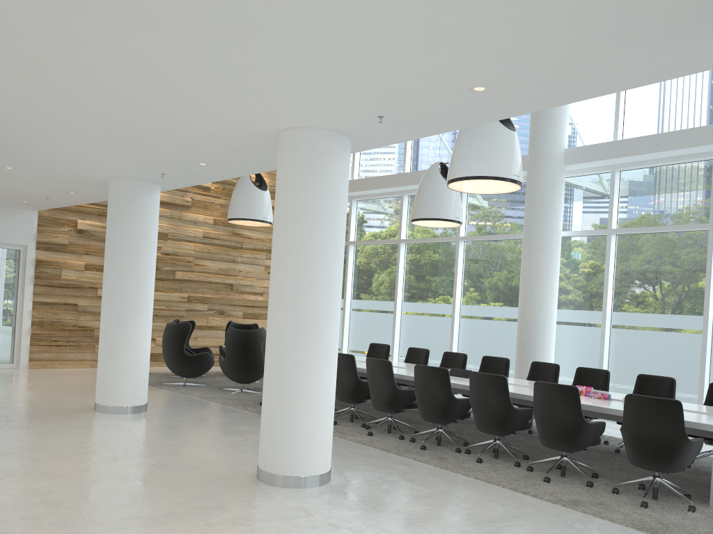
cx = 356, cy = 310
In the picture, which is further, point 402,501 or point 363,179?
point 363,179

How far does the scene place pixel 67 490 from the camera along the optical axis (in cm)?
484

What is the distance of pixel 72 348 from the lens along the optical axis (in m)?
12.6

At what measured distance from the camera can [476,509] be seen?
502 cm

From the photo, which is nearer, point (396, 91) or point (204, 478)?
point (396, 91)

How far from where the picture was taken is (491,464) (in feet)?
21.4

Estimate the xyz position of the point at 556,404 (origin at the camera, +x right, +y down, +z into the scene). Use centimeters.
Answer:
(193, 92, 597)

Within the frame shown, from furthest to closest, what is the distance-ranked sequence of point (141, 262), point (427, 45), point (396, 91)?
point (141, 262) > point (396, 91) > point (427, 45)

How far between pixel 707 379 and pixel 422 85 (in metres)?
7.55

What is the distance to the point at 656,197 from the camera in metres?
10.1

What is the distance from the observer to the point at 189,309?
1424 centimetres

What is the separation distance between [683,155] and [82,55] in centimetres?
892

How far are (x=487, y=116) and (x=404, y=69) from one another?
1.07m

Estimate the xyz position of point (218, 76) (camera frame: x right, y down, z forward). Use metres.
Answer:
(-0.95, -1.60, 4.23)

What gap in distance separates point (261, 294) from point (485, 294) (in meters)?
5.86

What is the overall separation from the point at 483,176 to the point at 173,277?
29.7 ft

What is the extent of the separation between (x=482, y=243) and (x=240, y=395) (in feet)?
18.9

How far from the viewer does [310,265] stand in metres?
5.29

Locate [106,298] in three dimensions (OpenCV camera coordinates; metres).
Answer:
(-3.27, -0.15, 8.10)

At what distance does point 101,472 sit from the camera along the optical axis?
5394mm

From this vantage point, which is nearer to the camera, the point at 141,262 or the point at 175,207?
the point at 141,262

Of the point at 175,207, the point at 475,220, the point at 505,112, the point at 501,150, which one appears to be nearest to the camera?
the point at 505,112

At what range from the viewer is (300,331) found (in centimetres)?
528
